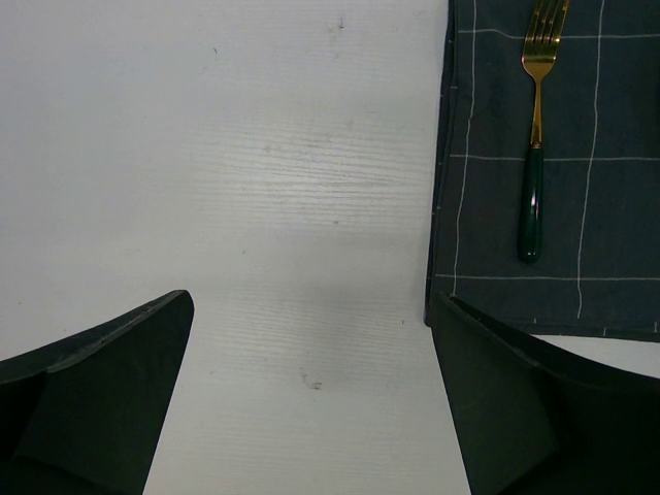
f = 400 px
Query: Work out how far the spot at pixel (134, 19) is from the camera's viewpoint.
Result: approx. 0.301m
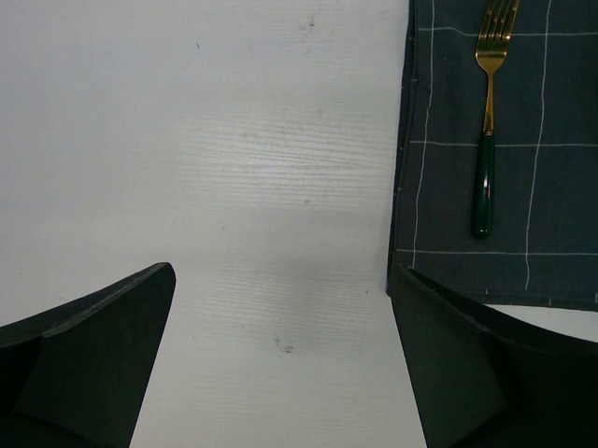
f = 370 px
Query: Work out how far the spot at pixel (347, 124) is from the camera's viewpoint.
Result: approx. 0.301m
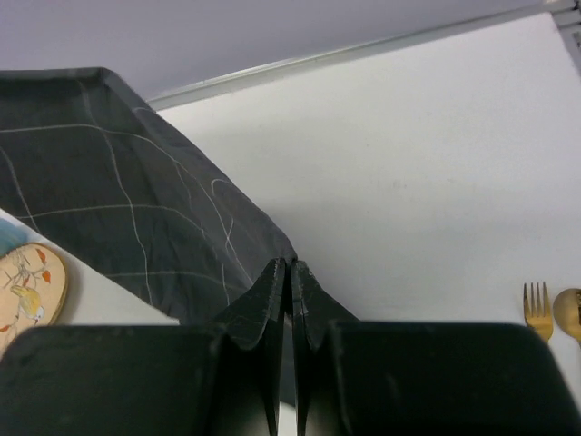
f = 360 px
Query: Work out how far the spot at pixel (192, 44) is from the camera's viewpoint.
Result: approx. 0.590m
